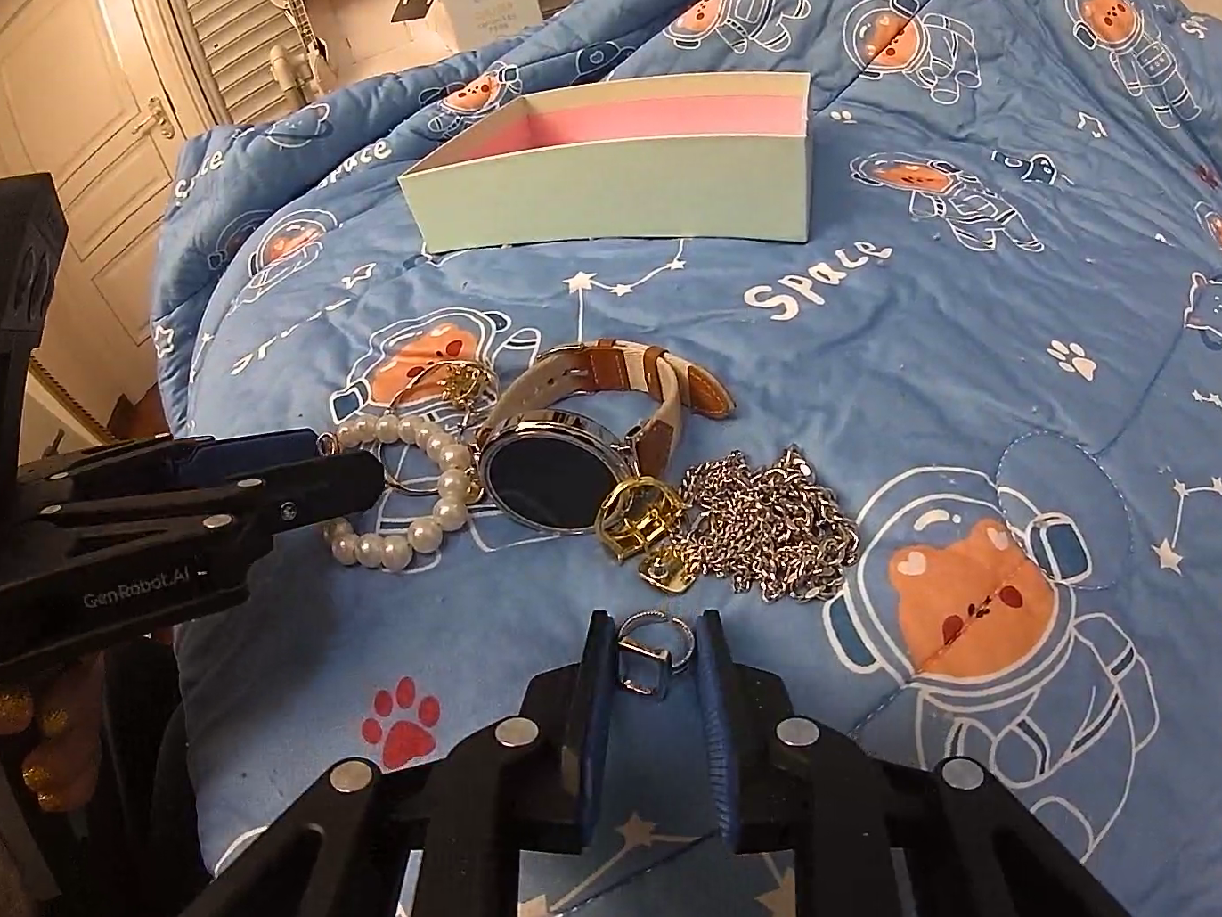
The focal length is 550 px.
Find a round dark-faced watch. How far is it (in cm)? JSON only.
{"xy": [551, 462], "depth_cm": 13.3}
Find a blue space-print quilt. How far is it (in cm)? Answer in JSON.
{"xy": [1061, 338], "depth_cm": 16.1}
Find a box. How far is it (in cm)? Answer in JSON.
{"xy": [670, 153], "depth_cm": 19.2}
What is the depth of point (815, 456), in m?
0.15
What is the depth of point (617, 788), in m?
0.10
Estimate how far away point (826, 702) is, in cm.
10.7
